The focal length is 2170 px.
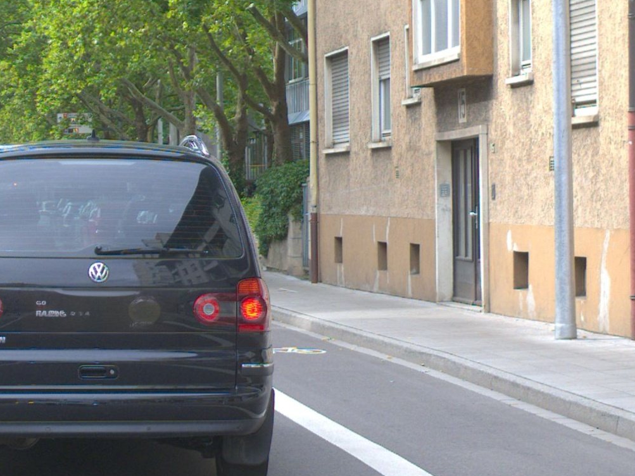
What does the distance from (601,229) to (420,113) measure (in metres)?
7.74

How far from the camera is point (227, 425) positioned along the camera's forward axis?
958cm

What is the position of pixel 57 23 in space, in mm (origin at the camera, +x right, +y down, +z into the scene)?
(-8560, -7011, 71228)

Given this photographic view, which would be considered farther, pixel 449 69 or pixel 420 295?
pixel 420 295

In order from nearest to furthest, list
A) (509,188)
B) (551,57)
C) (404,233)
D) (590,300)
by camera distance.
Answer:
(590,300)
(551,57)
(509,188)
(404,233)

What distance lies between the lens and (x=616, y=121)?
19.9m

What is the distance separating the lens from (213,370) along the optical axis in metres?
9.62

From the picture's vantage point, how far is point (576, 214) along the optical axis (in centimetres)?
2137

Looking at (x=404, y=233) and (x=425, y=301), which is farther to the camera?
(x=404, y=233)

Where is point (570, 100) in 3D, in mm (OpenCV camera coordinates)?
(2508, -1349, 21592)

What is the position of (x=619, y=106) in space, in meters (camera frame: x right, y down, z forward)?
(2.76, -1.20, 19.90)

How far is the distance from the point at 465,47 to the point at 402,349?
5362 millimetres

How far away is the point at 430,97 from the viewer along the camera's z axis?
90.2 ft

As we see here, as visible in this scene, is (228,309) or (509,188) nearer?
(228,309)

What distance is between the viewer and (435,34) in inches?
1016

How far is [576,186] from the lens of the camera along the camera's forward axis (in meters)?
21.4

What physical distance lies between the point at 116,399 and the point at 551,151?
1312 centimetres

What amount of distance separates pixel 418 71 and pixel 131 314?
1878 centimetres

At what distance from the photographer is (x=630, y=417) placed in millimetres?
13419

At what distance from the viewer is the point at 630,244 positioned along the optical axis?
19.6 metres

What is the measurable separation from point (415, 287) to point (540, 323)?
6.55 m

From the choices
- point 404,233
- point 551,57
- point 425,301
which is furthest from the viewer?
point 404,233

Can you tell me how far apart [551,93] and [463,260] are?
13.8 feet
